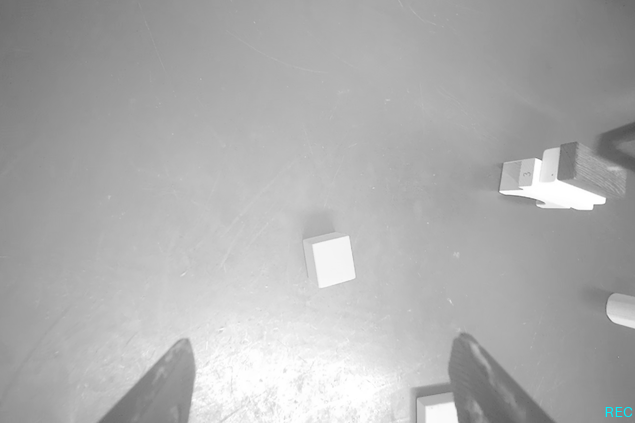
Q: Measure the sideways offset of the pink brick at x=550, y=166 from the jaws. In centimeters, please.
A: 19.7 centimetres to the right
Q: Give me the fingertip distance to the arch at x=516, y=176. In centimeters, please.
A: 28.2 centimetres
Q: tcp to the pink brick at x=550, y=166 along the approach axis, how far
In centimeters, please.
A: 18.1 centimetres
